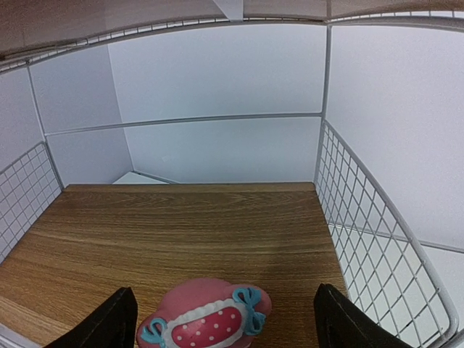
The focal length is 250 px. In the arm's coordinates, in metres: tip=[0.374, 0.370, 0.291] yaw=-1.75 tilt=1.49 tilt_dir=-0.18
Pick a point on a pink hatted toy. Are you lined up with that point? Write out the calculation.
Pink hatted toy: at (205, 313)
Spot straight below the gripper: (225, 301)
Error right in the image ≈ -0.006 m
Error up in the image ≈ -0.012 m
Image right, in the arm's axes = (cos(yaw), sin(yaw)) = (cos(-1.75), sin(-1.75)) = (-0.178, -0.984)
Image up, in the arm's axes = (-sin(yaw), cos(yaw)) = (0.984, -0.178)
Move = error right * image right + error up * image up = -0.006 * (-0.178, -0.984) + (-0.012) * (0.984, -0.178) = (-0.011, 0.008) m
New position = tip + move = (0.374, 0.370) + (-0.011, 0.008) = (0.363, 0.378) m
Distance to move = sqrt((-0.011)^2 + 0.008^2) = 0.014 m
Lined up (within 0.02 m)? 0.014 < 0.02, so yes
